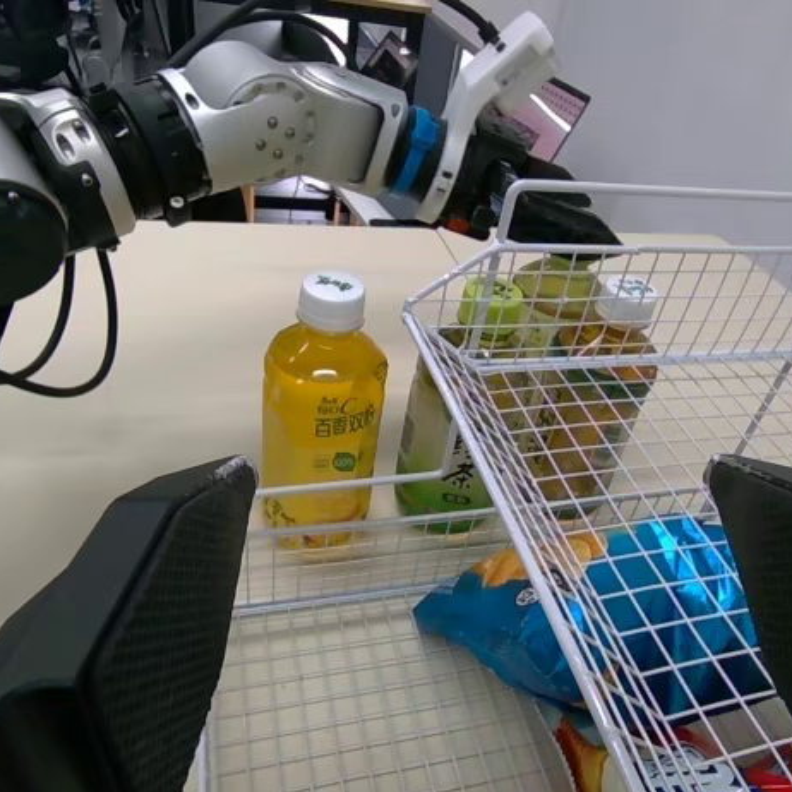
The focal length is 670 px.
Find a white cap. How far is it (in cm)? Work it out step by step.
Position in the image: (331, 299)
Opposite edges: (299, 301), (364, 301)
Apparent span = 364 − 299 = 65 px
Actual span ≈ 2.8 cm
Distance from the camera = focal length × actual span ÷ apparent span = 670 × 2.8 ÷ 65 = 28.9 cm
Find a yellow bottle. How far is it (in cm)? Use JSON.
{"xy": [323, 367], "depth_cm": 30.1}
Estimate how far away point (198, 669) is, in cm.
7.7
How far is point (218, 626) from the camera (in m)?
0.083
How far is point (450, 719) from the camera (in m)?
0.300
